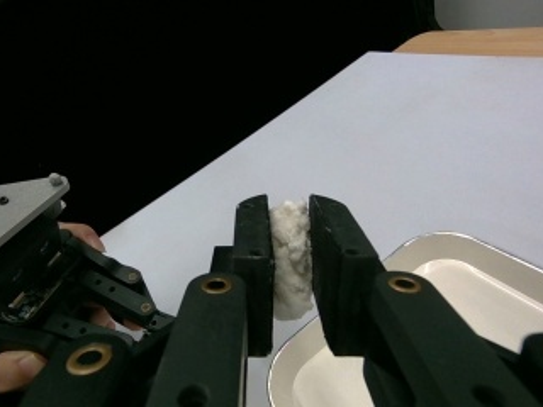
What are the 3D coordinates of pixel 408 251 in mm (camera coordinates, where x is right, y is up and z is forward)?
(85, -30, 234)

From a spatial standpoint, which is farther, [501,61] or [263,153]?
[263,153]

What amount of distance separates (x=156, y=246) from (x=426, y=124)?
305 mm

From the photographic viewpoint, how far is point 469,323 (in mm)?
199

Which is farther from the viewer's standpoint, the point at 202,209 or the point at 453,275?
the point at 202,209

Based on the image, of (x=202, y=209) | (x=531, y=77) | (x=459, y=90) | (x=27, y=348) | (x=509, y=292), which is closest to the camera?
(x=27, y=348)

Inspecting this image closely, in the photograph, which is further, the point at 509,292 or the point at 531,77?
the point at 531,77

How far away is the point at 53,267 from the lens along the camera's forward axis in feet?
0.623

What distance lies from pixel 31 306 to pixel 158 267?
0.641 ft

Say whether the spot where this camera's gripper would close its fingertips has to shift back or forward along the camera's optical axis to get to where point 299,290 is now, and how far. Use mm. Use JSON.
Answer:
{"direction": "back", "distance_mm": 22}

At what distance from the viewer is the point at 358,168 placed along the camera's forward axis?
0.350m

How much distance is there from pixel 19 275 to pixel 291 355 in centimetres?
14.9

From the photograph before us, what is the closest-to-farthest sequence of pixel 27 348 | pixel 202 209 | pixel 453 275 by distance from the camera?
pixel 27 348 → pixel 453 275 → pixel 202 209

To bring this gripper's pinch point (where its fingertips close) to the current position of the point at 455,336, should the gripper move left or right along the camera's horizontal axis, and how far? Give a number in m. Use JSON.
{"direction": "right", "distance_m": 0.023}

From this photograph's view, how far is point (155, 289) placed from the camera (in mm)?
348

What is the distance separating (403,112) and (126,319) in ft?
1.082

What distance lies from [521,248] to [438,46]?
1.231 feet

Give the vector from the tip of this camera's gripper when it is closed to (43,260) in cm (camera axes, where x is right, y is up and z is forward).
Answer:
(-11.9, -2.2, 6.8)

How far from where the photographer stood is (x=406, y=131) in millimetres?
362

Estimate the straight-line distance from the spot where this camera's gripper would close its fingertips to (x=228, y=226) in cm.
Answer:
26.5

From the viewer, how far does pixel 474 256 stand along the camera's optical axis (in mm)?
216

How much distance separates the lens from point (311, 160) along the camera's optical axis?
40.2 cm

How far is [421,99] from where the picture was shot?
394 millimetres

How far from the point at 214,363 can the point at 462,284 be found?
0.204 metres

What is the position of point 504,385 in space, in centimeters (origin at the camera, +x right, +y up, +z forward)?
(2.9, -2.3, 4.7)

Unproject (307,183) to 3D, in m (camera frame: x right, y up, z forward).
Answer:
(0.036, 0.019, 0.368)

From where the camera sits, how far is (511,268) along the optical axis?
198 millimetres
